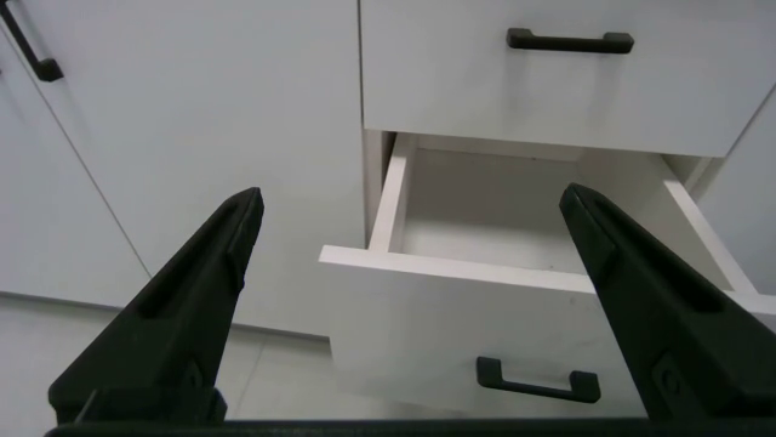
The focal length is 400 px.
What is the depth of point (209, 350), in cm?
8.9
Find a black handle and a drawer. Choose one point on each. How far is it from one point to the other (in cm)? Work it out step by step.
Black handle: pixel (570, 41), depth ~ 32.9 cm
Drawer: pixel (486, 328), depth ~ 32.3 cm
Difference in the image plane ~ 24.8 cm
Depth difference = 32.9 - 32.3 = 0.6 cm
Straight-line distance = sqrt(difference in the image plane**2 + depth difference**2) = sqrt(24.8**2 + 0.6**2) = 24.8 cm
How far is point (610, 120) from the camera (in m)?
0.390
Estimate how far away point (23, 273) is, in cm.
70.9
